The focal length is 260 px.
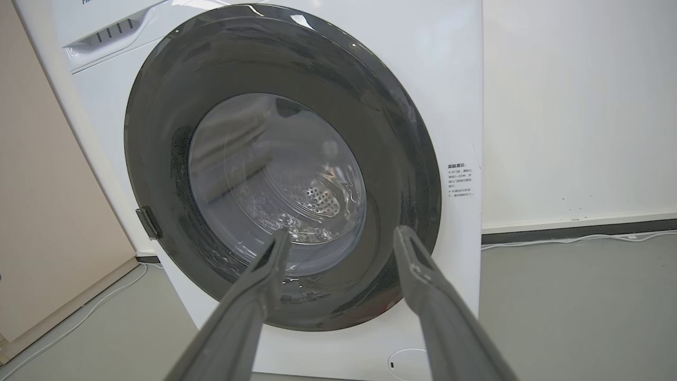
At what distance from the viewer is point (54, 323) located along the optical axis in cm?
81.8

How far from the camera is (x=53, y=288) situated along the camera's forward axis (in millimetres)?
792

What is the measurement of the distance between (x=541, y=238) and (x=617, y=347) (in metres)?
0.423

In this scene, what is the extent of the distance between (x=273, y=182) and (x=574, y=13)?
850mm

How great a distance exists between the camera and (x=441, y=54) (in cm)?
26.8

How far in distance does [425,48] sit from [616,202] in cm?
97.2

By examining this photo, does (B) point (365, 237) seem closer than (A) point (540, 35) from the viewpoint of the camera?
Yes

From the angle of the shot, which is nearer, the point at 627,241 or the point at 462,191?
the point at 462,191

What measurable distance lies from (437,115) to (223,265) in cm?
40.2

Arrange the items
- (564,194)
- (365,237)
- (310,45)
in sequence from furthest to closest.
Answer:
(564,194) → (365,237) → (310,45)

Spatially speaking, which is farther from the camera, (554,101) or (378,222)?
(554,101)

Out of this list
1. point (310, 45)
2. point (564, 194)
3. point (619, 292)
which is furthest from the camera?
point (564, 194)

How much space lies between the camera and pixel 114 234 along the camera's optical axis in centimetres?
99.3

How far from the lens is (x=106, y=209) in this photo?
0.963m

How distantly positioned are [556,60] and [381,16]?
69.5cm

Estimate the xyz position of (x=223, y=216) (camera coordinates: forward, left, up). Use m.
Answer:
(0.440, 0.198, -0.041)

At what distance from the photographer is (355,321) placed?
388 mm

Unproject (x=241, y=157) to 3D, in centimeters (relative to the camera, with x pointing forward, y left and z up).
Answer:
(40.5, 15.4, 5.4)

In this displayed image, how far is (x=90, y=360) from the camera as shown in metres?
0.704

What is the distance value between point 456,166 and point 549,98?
2.140 ft

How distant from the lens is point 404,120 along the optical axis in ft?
0.859

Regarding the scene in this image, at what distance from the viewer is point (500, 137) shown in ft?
2.573

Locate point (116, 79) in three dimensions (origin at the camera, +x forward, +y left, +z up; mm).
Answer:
(358, 322, 163)
